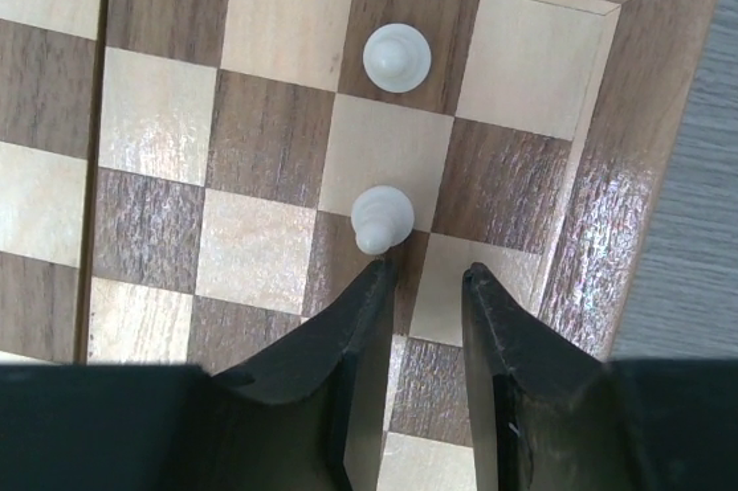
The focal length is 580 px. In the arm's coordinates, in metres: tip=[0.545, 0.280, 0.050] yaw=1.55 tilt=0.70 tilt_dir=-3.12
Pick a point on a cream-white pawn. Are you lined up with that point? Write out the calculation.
Cream-white pawn: at (382, 217)
Where the gripper would land, going straight down: (424, 270)
Gap right in the picture ≈ -0.010 m
Gap up in the picture ≈ 0.016 m
Picture right, in the arm's axes = (cos(yaw), sin(yaw)) = (cos(1.55), sin(1.55)) = (0.021, 1.000)
Picture up, in the arm's axes = (-sin(yaw), cos(yaw)) = (-1.000, 0.021)
Move = gap right × picture right + gap up × picture up = -0.010 × (0.021, 1.000) + 0.016 × (-1.000, 0.021) = (-0.016, -0.010) m
New position = tip + move = (0.545, 0.280) + (-0.016, -0.010) = (0.529, 0.270) m
Distance to move = √((-0.016)² + (-0.010)²) = 0.019 m
Lined up (within 0.02 m)? 0.019 < 0.02, so yes
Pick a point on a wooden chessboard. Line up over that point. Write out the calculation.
Wooden chessboard: at (135, 150)
Where the gripper would land, going straight down: (424, 270)
Gap right in the picture ≈ -0.074 m
Gap up in the picture ≈ 0.031 m
Picture right, in the arm's axes = (cos(yaw), sin(yaw)) = (cos(1.55), sin(1.55)) = (0.021, 1.000)
Picture up, in the arm's axes = (-sin(yaw), cos(yaw)) = (-1.000, 0.021)
Move = gap right × picture right + gap up × picture up = -0.074 × (0.021, 1.000) + 0.031 × (-1.000, 0.021) = (-0.033, -0.073) m
New position = tip + move = (0.545, 0.280) + (-0.033, -0.073) = (0.512, 0.207) m
Distance to move = √((-0.033)² + (-0.073)²) = 0.080 m
Lined up before the move (within 0.02 m)? 0.080 ≥ 0.02, so no
